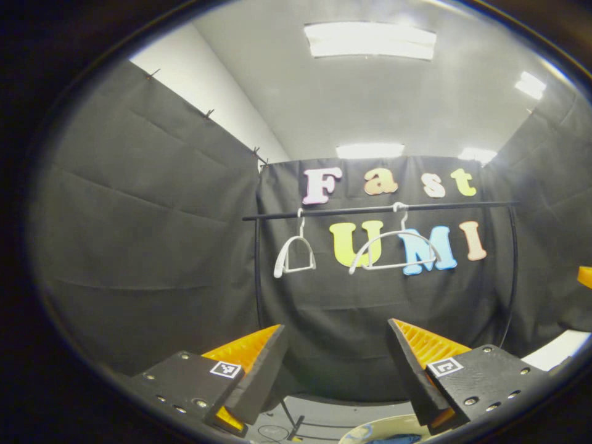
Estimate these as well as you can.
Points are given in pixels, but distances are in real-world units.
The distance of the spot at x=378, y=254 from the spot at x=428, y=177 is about eighty-five centimetres.
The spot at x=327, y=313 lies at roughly ninety-five centimetres from the camera.
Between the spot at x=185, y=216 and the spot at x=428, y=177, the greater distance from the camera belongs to the spot at x=428, y=177.
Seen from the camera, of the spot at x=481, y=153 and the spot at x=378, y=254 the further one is the spot at x=481, y=153.
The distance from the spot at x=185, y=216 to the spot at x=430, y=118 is three hundred one centimetres.
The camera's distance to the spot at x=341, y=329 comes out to eighty-nine centimetres.
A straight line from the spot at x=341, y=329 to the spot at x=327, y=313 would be thirteen centimetres long.
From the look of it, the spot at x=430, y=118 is one hundred eighty-eight centimetres from the camera.
